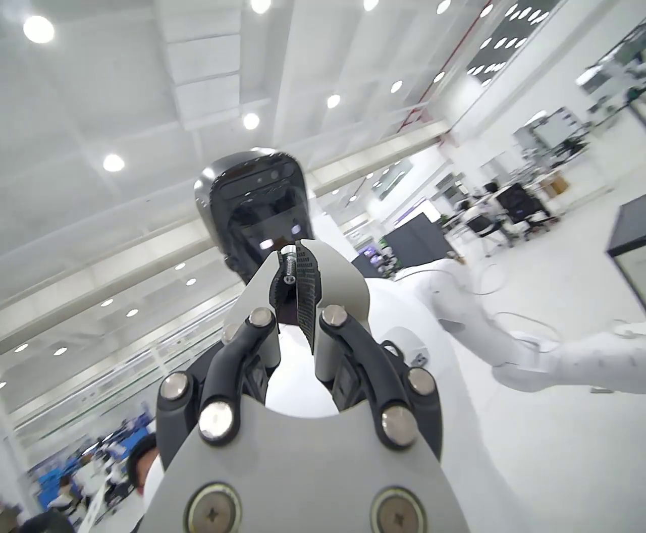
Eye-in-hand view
Input: Is the point at (461,322) more than 0.3m from where the picture was taken? Return JSON.
Output: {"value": true}
Input: Does the point at (142,230) appear closer to the camera than the point at (342,125) in this picture? Return JSON.
Output: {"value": true}
Input: Tell me how far into the scene the point at (386,75) sits, measured from the camera. (in m) Return JSON.
Output: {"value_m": 4.67}
Input: How long would a straight line from the point at (342,125) to the point at (142,230) be? (in m) Return JSON.
Output: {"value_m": 4.63}
Input: Can you tell how far the point at (326,215) is from the camera? (in m) Return JSON.
Output: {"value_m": 6.52}
